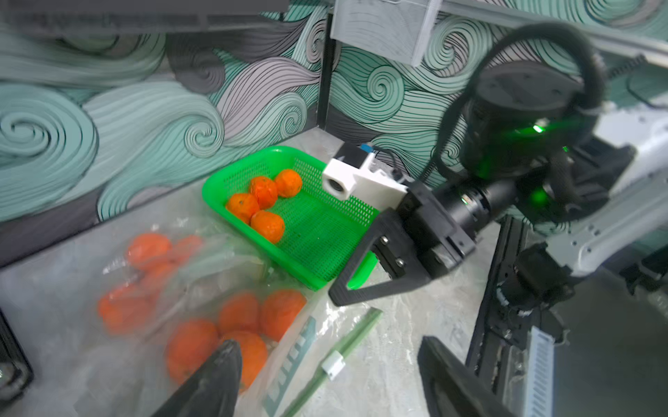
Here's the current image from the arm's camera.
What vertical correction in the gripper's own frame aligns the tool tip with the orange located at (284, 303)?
down: 201mm

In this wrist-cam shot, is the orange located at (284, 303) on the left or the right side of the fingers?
left

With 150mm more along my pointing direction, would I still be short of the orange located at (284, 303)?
yep

